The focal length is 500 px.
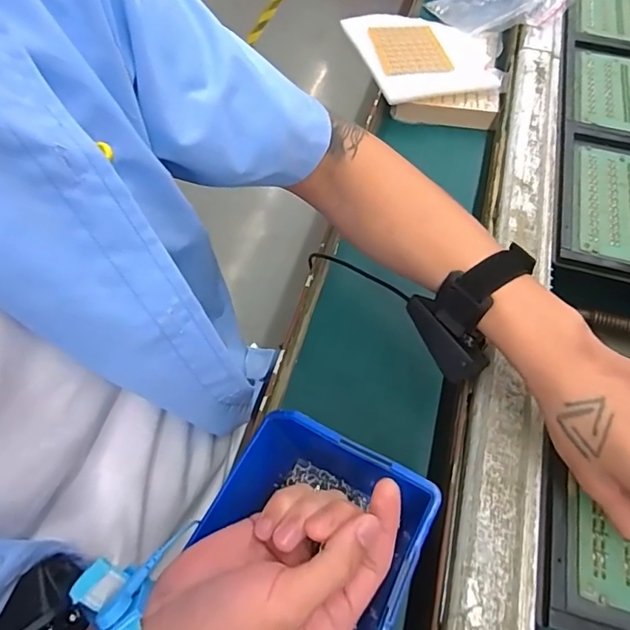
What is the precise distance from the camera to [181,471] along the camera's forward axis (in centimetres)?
38.4

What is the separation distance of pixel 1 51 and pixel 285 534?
0.258 m

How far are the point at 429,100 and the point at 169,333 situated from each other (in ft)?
1.465

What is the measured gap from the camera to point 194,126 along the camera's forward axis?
279 millimetres

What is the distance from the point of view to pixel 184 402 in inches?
12.68

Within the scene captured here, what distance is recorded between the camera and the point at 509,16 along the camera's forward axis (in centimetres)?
58.4

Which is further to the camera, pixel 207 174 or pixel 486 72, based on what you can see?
pixel 486 72

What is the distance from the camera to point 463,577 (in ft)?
1.019

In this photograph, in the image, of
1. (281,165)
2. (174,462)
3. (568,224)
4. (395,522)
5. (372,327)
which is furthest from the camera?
(372,327)

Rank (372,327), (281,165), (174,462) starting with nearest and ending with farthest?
(281,165) → (174,462) → (372,327)

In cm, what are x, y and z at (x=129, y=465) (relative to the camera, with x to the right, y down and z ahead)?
(-11.7, 9.3, 35.3)

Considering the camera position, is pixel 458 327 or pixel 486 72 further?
pixel 486 72

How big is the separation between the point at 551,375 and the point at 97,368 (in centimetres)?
25.3

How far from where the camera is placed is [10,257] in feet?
0.669

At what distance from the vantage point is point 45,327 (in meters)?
0.234

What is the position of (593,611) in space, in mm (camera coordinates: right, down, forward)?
(167, 173, 307)

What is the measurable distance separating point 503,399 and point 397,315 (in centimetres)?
16.4

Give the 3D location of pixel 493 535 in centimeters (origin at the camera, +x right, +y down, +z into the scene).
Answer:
(11.2, 13.3, 31.9)

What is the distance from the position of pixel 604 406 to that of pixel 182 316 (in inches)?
9.34

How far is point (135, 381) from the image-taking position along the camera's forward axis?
0.287 metres

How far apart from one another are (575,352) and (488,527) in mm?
122

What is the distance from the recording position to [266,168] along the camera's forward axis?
1.067 ft

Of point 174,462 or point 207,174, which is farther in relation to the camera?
point 174,462
